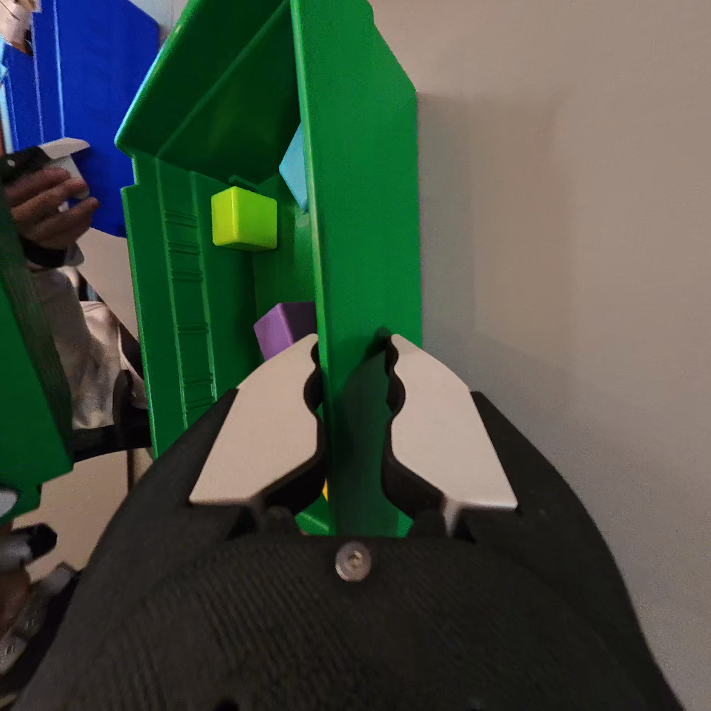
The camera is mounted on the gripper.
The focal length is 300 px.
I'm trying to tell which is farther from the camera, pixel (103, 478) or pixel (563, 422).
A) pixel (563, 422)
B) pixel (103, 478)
B)
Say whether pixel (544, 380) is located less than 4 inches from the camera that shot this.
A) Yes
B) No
B)
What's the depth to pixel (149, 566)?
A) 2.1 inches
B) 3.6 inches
A)
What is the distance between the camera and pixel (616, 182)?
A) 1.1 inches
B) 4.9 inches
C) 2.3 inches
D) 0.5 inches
B)
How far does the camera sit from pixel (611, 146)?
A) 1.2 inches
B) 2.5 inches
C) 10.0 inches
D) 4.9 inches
D)
